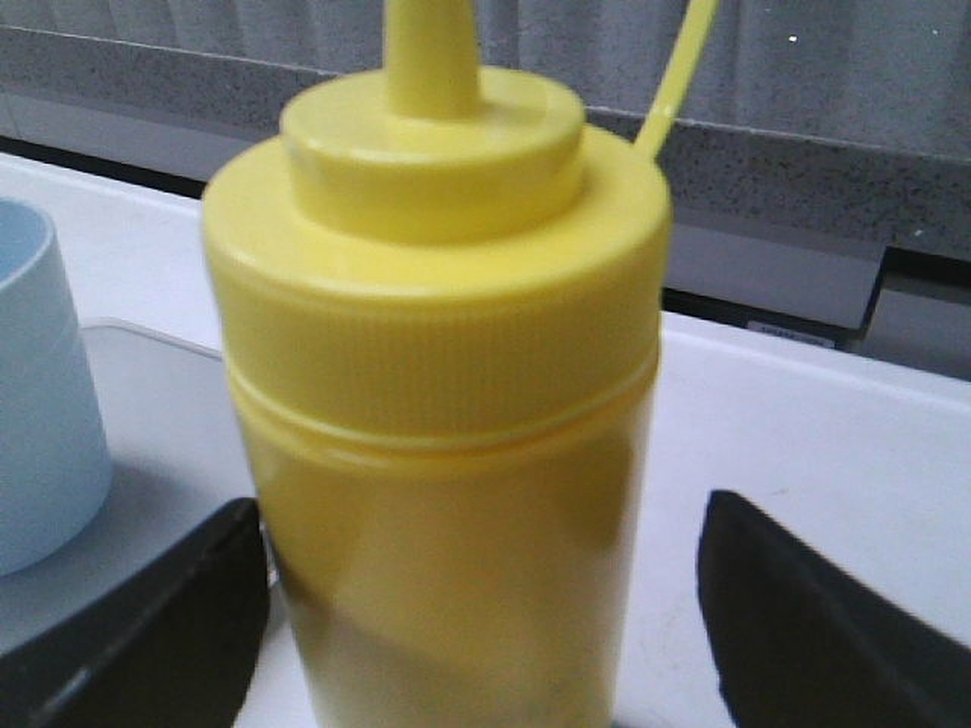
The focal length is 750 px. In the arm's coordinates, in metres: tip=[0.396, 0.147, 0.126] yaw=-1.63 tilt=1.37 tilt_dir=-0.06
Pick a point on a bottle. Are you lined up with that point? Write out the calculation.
Bottle: at (442, 349)
Where the gripper would land if it went straight down: (500, 551)
Error right in the image: about -0.005 m
Error up in the image: about -0.015 m (measured parallel to the ground, though from here the point appears above the landing spot)
Image right, in the arm's axes = (cos(yaw), sin(yaw)) = (cos(-1.63), sin(-1.63)) = (-0.059, -0.998)
Image up, in the arm's axes = (-sin(yaw), cos(yaw)) = (0.998, -0.059)
Move = error right * image right + error up * image up = -0.005 * (-0.059, -0.998) + (-0.015) * (0.998, -0.059) = (-0.015, 0.006) m
Target = tip + move = (0.396, 0.147) + (-0.015, 0.006) = (0.381, 0.153) m
Distance to move = sqrt((-0.015)^2 + 0.006^2) = 0.016 m
Lined up (within 0.02 m)? 0.016 < 0.02, so yes
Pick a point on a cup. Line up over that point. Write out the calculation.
Cup: at (38, 440)
Where the gripper would land if it went straight down: (500, 551)
Error right in the image: about -0.113 m
Error up in the image: about 0.062 m
Image right, in the arm's axes = (cos(yaw), sin(yaw)) = (cos(-1.63), sin(-1.63)) = (-0.059, -0.998)
Image up, in the arm's axes = (-sin(yaw), cos(yaw)) = (0.998, -0.059)
Move = error right * image right + error up * image up = -0.113 * (-0.059, -0.998) + 0.062 * (0.998, -0.059) = (0.069, 0.109) m
Target = tip + move = (0.396, 0.147) + (0.069, 0.109) = (0.465, 0.256) m
Distance to move = sqrt(0.069^2 + 0.109^2) = 0.129 m
Lined up before the move (within 0.02 m)? 0.129 >= 0.02, so no
